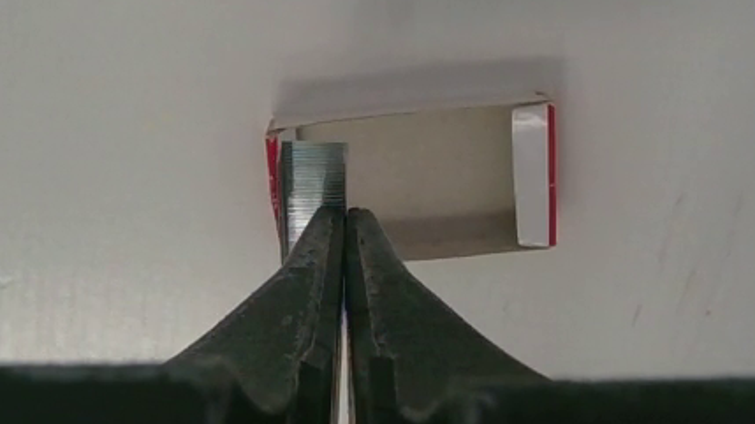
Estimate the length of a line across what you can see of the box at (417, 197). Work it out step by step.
Physical size ≈ 4.0 cm
Opposite edges: (408, 106), (423, 258)
Apparent size = √((423 − 408)² + (258 − 106)²) = 153 px
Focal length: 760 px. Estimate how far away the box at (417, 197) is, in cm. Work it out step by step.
Distance from the camera = focal length × physical size ÷ apparent size = 760 × 4.0 ÷ 153 = 19.9 cm
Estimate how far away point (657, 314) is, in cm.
20.2
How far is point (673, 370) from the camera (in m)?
0.207
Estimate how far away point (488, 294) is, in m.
0.201
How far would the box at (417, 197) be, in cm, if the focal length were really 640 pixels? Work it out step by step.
Distance from the camera = focal length × physical size ÷ apparent size = 640 × 4.0 ÷ 153 = 16.7 cm
